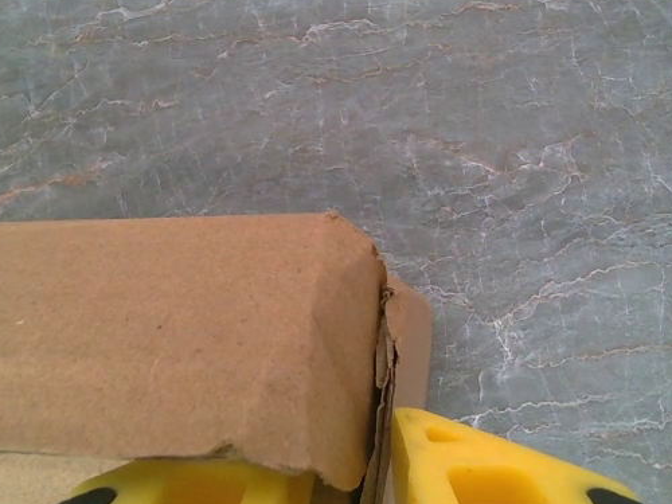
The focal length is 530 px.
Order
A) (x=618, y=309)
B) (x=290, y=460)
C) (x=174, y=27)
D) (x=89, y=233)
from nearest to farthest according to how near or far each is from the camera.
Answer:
(x=290, y=460) < (x=89, y=233) < (x=618, y=309) < (x=174, y=27)

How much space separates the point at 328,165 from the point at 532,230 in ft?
0.35

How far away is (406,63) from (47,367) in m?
0.24

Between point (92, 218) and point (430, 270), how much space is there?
0.19 metres

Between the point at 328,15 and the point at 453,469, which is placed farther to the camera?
the point at 328,15

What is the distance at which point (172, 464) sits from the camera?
0.235ft

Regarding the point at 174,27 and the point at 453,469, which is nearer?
the point at 453,469

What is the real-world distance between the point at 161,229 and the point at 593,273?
0.671 feet

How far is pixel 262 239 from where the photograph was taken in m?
0.09

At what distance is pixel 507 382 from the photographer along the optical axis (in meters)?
0.24

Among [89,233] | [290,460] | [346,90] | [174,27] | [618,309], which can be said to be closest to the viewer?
[290,460]

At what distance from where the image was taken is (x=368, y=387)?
3.63 inches

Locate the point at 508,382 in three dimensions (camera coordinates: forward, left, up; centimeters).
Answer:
(23.7, -7.8, -5.9)

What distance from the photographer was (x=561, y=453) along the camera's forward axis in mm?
228

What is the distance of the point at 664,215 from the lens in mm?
233

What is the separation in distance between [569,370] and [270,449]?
0.20m

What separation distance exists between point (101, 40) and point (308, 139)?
0.15 metres

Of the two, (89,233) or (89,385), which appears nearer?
(89,385)

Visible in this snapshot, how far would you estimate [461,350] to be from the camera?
243 mm

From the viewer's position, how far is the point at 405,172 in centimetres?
26.1

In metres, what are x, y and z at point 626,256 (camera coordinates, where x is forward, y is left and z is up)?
(0.234, -0.132, -0.002)

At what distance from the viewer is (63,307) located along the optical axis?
0.286ft

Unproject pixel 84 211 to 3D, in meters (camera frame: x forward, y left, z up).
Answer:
(0.297, 0.142, 0.023)
